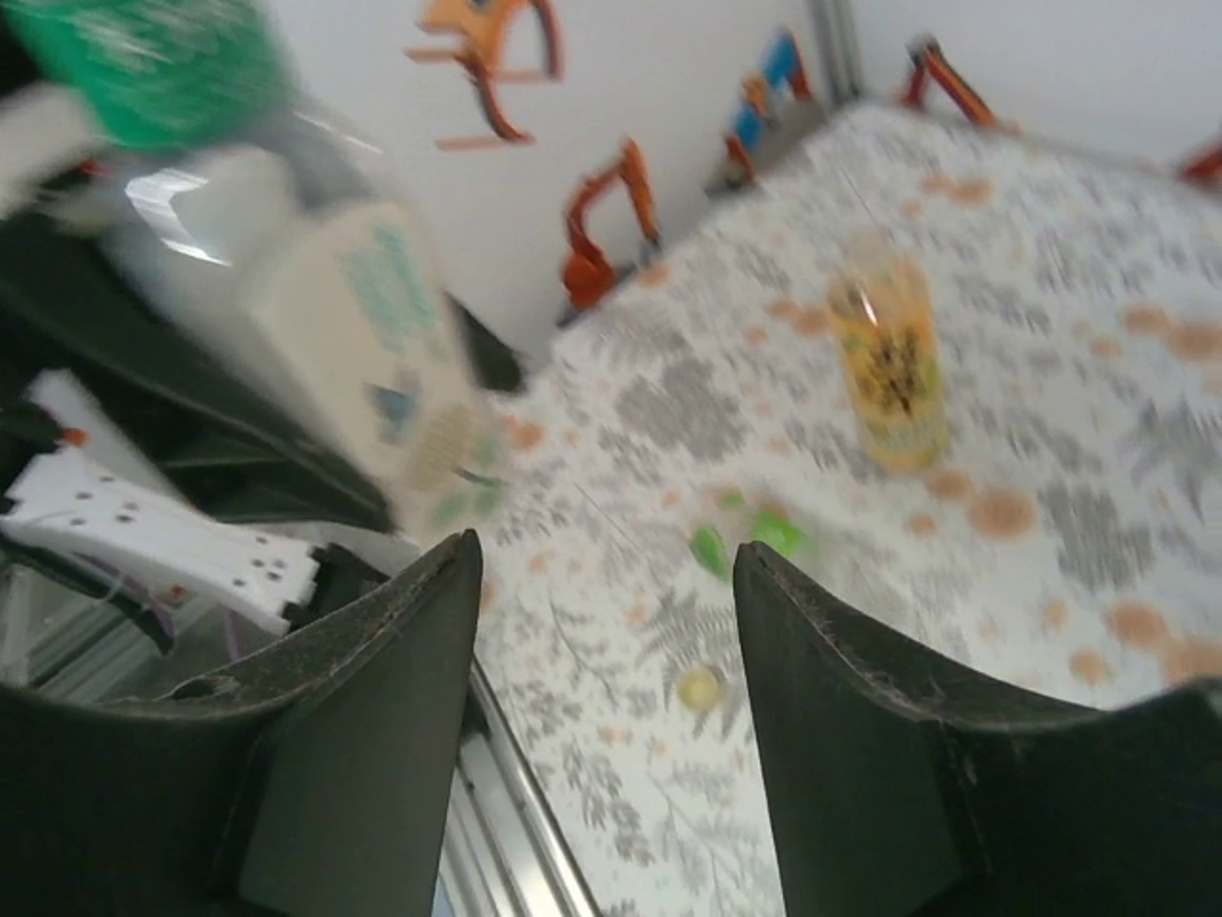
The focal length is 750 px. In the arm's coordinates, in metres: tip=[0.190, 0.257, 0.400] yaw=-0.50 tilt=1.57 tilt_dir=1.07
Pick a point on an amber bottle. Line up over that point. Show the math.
Amber bottle: pixel (888, 365)
Where the gripper would land: (885, 900)
Gap right in the image ≈ 0.079 m
Gap up in the image ≈ 0.270 m
Image right, in the arm's axes = (cos(yaw), sin(yaw)) = (cos(-0.50), sin(-0.50)) = (0.878, -0.479)
Image up, in the arm's axes = (-sin(yaw), cos(yaw)) = (0.479, 0.878)
Move = gap right × image right + gap up × image up = 0.079 × (0.878, -0.479) + 0.270 × (0.479, 0.878) = (0.199, 0.199) m
Goal = tip + move = (0.190, 0.257) + (0.199, 0.199) = (0.389, 0.456) m
Distance to move = √(0.199² + 0.199²) = 0.281 m
Lined up already (within 0.02 m)? 0.281 ≥ 0.02, so no
